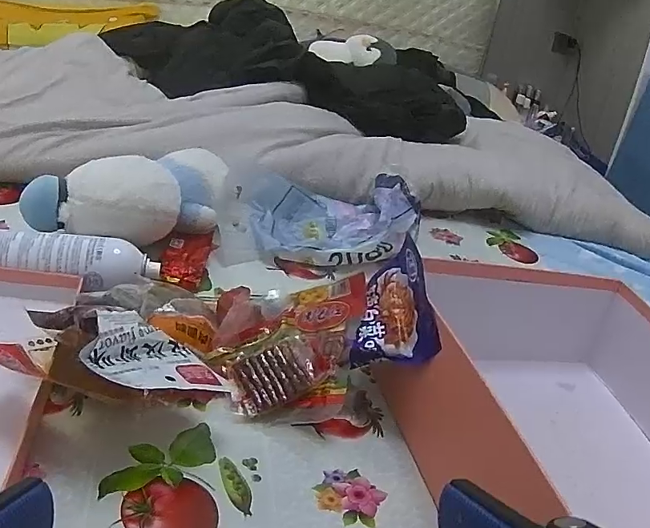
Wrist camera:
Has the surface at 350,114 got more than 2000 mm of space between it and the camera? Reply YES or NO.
NO
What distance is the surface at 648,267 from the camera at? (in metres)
1.025
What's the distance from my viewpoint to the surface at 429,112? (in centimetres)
110.6
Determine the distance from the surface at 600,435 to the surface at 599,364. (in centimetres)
12.8
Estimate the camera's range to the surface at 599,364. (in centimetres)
68.0
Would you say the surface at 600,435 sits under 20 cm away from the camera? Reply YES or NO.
NO
